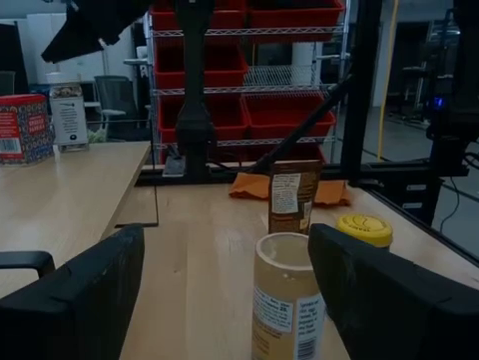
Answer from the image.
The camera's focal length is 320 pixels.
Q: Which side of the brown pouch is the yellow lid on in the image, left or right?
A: right
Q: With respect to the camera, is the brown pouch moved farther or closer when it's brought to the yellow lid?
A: closer
